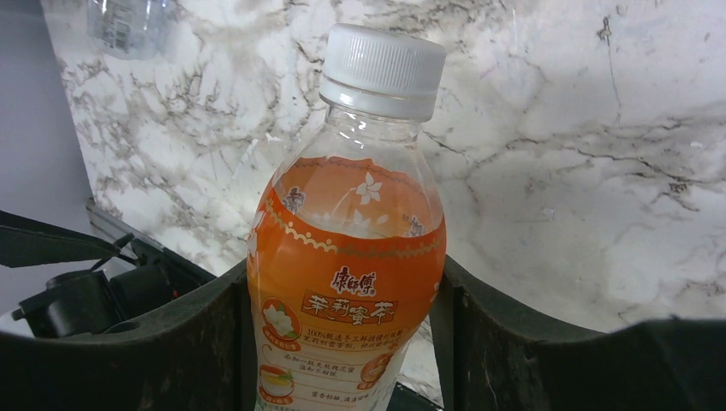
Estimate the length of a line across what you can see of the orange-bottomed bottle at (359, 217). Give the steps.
Actual size ~ 5.3 cm
Edge pixels: (254, 217), (443, 217)
Size in pixels = 443 - 254 = 189 px
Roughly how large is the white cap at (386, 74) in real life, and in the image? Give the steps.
Actual size ~ 3.1 cm
Edge pixels: (324, 61), (438, 85)
Size in pixels = sqrt((438 - 324)**2 + (85 - 61)**2) = 116 px
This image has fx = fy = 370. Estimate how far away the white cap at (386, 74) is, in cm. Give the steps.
Depth = focal length * actual size / size in pixels = 370 * 3.1 / 116 = 9.9 cm
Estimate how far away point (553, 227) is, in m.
0.187
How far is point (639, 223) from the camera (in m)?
0.163
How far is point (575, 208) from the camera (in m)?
0.178
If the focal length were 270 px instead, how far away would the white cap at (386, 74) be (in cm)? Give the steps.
Depth = focal length * actual size / size in pixels = 270 * 3.1 / 116 = 7.2 cm
